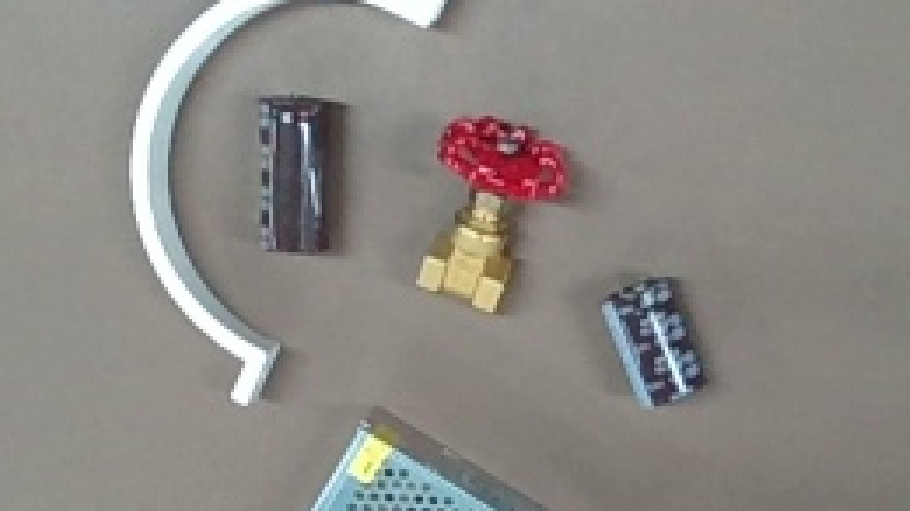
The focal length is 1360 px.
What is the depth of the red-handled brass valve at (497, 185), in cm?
53.8
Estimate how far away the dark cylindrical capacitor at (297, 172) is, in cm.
53.9
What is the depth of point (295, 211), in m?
0.55
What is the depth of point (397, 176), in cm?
56.4
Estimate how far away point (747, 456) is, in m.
0.57
